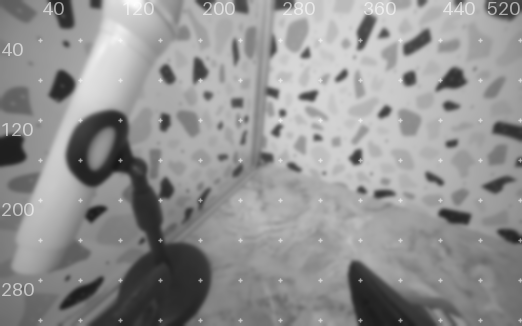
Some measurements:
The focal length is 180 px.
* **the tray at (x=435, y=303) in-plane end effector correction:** right by 224 mm / down by 157 mm
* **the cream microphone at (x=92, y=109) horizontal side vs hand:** left
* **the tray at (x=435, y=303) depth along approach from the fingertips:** 72 mm
